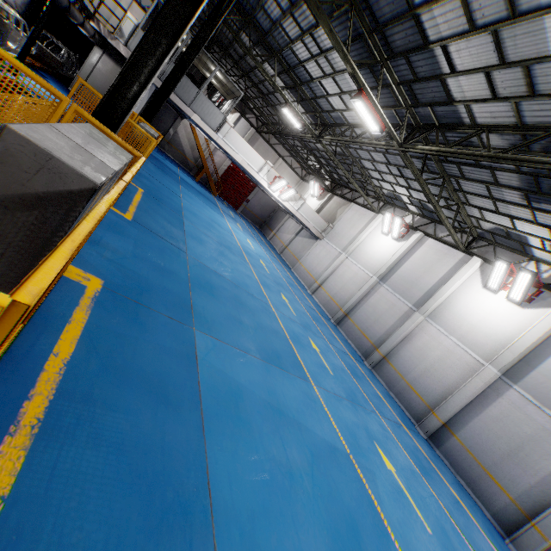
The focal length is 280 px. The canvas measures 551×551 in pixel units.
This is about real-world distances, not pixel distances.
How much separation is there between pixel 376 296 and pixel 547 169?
37.5ft

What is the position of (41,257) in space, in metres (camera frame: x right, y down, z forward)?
(-1.88, -0.14, 2.22)

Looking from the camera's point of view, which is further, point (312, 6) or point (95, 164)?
point (312, 6)

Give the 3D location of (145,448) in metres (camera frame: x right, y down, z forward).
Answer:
(-1.47, 1.96, 3.12)

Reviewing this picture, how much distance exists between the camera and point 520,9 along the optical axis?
5.56 m

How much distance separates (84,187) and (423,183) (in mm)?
13172

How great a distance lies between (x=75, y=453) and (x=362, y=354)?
15.4 m

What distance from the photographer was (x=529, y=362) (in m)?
10.8

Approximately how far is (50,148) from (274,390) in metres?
5.64

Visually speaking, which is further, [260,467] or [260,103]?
[260,103]

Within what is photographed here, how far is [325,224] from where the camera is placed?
2397 cm

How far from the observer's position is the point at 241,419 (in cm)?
462

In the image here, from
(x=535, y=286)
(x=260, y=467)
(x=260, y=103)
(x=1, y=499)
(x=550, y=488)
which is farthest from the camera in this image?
(x=260, y=103)

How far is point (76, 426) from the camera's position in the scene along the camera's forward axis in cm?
280

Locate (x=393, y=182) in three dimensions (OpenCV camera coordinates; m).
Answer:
(7.39, -5.83, 17.19)

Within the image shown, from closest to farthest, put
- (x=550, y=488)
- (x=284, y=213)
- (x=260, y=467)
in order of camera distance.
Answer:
1. (x=260, y=467)
2. (x=550, y=488)
3. (x=284, y=213)

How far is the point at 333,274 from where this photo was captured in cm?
2122

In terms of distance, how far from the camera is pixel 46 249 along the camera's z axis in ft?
7.22

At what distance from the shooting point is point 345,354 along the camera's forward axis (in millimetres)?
13914

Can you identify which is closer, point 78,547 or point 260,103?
point 78,547

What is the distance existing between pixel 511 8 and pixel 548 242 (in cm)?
891

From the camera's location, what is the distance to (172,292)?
6.39m

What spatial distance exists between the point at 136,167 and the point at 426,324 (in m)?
15.1
